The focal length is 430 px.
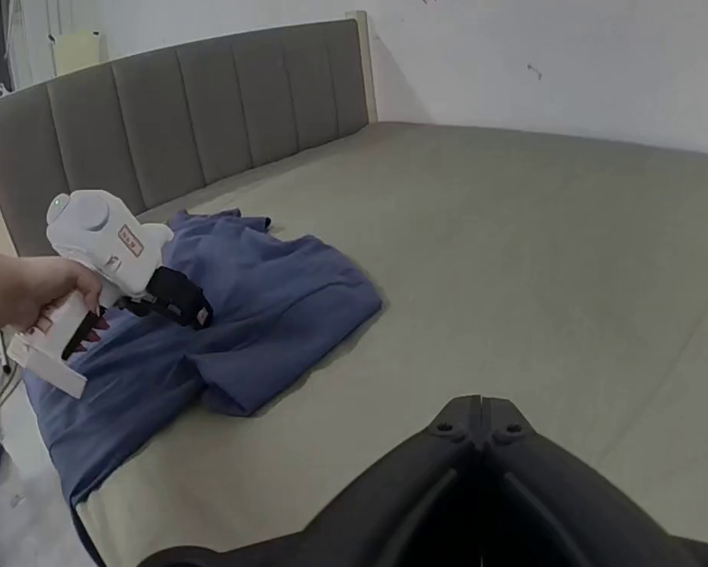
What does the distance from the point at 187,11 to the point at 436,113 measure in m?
1.731

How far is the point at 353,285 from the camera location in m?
0.514

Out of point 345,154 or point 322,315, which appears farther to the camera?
point 345,154

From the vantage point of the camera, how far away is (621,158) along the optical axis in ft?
2.565

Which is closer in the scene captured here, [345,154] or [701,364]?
[701,364]

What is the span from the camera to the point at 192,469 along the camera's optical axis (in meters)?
0.342

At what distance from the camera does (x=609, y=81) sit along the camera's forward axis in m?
0.840

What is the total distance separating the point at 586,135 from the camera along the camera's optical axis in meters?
0.955

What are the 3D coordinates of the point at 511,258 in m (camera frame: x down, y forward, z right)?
(-0.030, 0.528, 0.200)

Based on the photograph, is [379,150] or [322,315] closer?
[322,315]

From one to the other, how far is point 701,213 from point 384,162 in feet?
2.225

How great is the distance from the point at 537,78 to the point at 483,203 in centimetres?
56.1

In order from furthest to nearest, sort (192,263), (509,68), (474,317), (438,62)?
1. (438,62)
2. (509,68)
3. (192,263)
4. (474,317)

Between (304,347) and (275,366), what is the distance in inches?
1.46

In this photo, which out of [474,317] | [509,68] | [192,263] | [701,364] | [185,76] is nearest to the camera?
[701,364]

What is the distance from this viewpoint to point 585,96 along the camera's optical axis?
0.906 metres

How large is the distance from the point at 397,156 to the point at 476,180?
282mm

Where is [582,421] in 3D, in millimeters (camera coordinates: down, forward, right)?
(116, 301, 172)

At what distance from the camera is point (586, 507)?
2.42 inches

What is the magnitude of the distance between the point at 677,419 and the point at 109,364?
57.2cm

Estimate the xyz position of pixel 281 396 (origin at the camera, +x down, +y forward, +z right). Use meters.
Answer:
(0.105, 0.401, -0.071)

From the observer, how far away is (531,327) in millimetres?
410

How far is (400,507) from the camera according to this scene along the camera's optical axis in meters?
0.072
